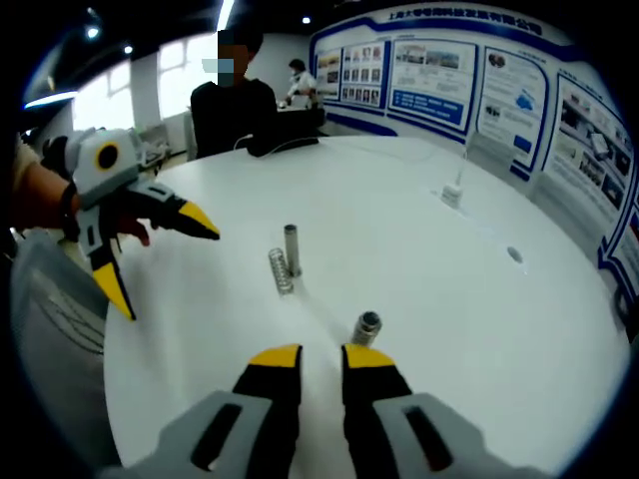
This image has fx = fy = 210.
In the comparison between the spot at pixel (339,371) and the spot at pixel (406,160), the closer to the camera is the spot at pixel (339,371).
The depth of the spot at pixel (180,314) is 16.4 centimeters.
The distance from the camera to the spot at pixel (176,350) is 13.6 centimeters.
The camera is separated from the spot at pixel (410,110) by 196.8 centimeters.
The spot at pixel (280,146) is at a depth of 52.7 centimeters.
